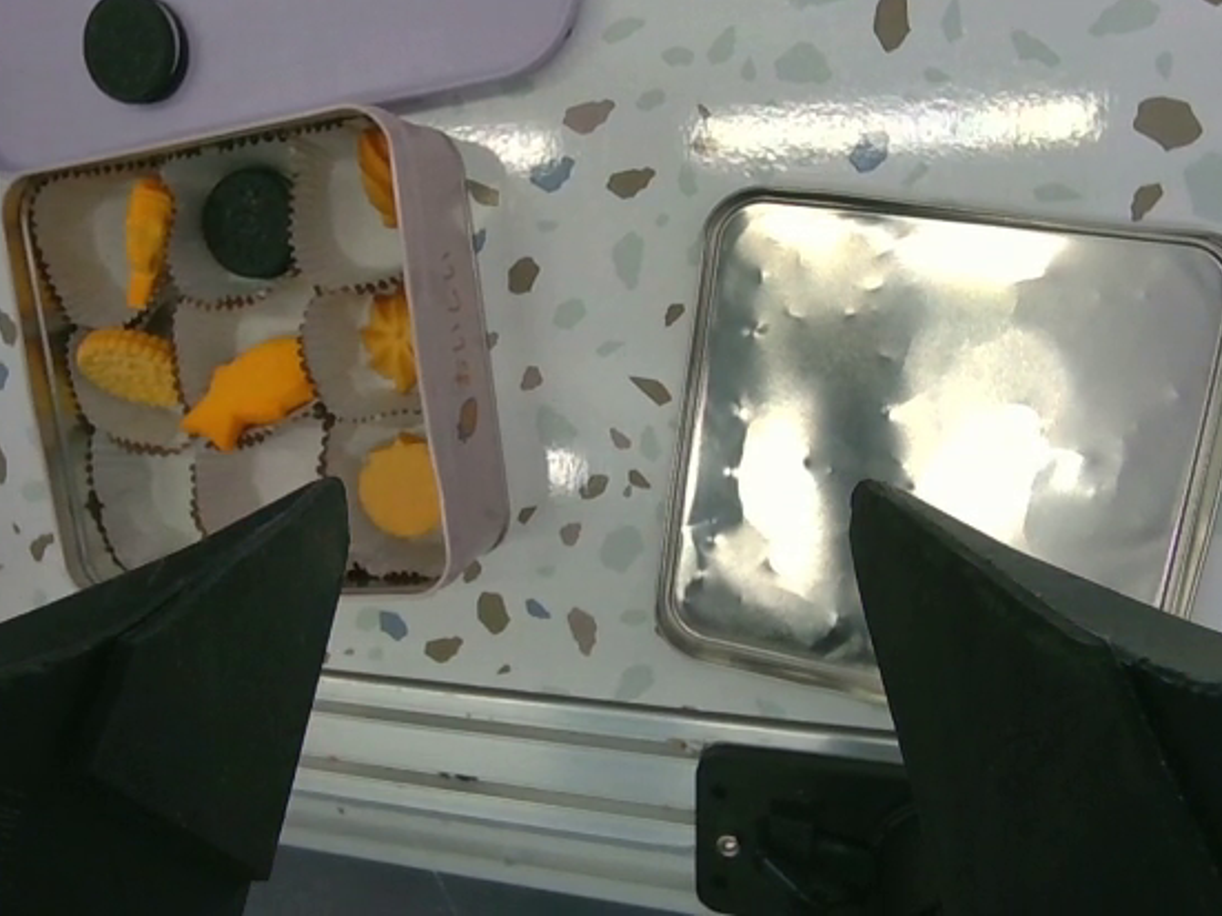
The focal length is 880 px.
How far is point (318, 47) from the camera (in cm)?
36.2
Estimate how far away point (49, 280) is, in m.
0.368
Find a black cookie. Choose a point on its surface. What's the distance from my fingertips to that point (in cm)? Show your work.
Where the fingertips would meet: pixel (597, 502), depth ≈ 14.9 cm
Black cookie: pixel (249, 205), depth ≈ 36.1 cm
Forward = object depth − fingertip depth = 36.1 − 14.9 = 21.2 cm
Right of the fingertips ≈ -14.7 cm
Down from the fingertips ≈ -9.8 cm
Straight-line distance = √(forward² + right² + down²) = √(21.2² + (-14.7)² + (-9.8)²) = 27.6 cm
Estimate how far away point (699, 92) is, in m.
0.328
